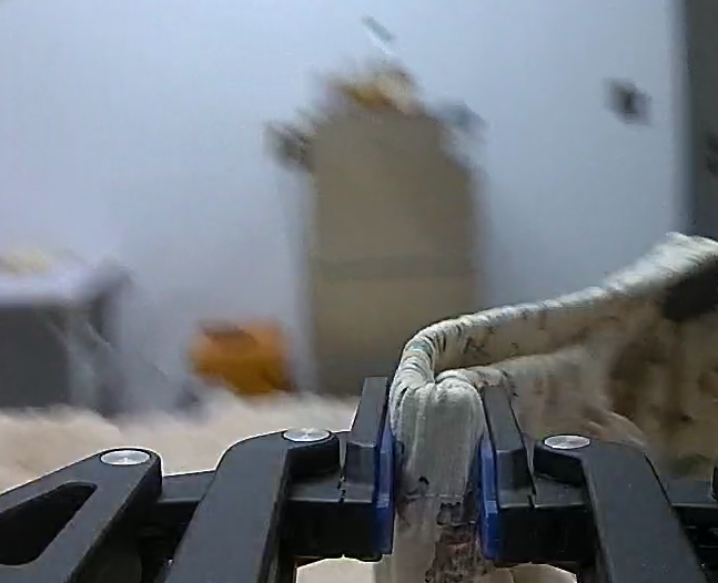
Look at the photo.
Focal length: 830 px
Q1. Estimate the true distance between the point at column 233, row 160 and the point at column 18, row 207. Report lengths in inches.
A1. 24.7 inches

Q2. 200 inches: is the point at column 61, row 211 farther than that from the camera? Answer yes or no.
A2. no

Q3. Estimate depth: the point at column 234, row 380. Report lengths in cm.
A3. 201.4 centimeters

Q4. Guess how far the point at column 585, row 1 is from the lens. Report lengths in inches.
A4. 87.6 inches

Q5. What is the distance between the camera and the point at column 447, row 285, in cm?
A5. 194.3 centimeters

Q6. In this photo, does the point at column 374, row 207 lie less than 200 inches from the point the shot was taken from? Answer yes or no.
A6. yes

